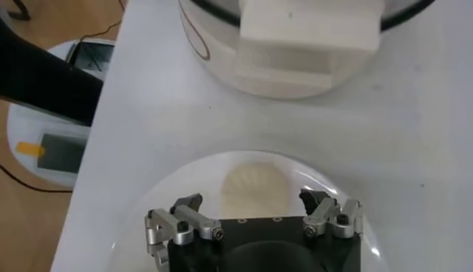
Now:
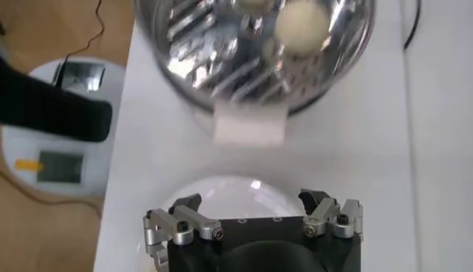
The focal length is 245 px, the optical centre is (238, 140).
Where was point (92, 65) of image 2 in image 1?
[106, 47]
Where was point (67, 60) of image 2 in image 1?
[82, 41]
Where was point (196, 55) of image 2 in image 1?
out of view
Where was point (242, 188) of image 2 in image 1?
[276, 173]
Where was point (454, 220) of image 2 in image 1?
out of view
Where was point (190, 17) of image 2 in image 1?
out of view
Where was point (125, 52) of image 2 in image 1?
hidden
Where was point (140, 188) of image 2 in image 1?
[129, 164]
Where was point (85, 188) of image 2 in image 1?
hidden
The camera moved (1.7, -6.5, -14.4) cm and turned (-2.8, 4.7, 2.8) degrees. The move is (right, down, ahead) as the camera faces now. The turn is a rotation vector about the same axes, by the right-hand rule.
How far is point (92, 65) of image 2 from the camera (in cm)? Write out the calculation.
In image 1: (106, 47)
Lens distortion: small
Without the rotation = (106, 47) rotated by (2.8, -4.7, -2.8) degrees = (71, 35)
Disparity in y = 35 − 65 = -30 px
Pixels from centre = 35 − 140 = -105 px
Depth = (focal length × move down − pixels from centre × move ahead) / disparity = (245 × (-6.5) − (-105) × (-14.4)) / (-30) = (-1592.5 − 1512) / (-30) = -3104.5 / (-30) = 103.5 cm
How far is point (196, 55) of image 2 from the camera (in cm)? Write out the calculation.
In image 1: out of view, so can't triangulate
Estimated depth ≈ 34.5 cm
